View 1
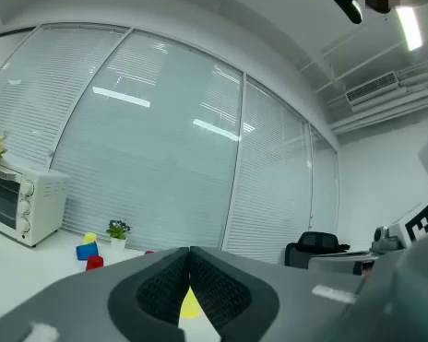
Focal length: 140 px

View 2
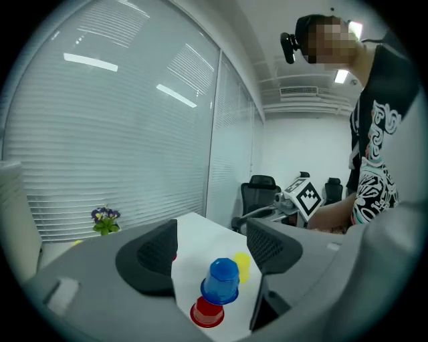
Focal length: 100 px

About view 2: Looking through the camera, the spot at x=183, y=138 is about 547 millimetres away.
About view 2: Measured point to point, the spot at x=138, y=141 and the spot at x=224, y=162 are 702 millimetres apart.
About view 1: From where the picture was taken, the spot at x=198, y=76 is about 965 millimetres away.
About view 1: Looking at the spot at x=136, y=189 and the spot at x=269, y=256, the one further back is the spot at x=269, y=256.
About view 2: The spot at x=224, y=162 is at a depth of 926 millimetres.
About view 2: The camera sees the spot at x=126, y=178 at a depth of 336 millimetres.
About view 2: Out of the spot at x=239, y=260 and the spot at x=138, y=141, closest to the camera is the spot at x=239, y=260.
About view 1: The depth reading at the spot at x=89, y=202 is 517 millimetres.
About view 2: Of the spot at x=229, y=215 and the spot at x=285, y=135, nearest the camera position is the spot at x=229, y=215.
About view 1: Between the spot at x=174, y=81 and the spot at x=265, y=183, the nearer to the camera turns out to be the spot at x=174, y=81.
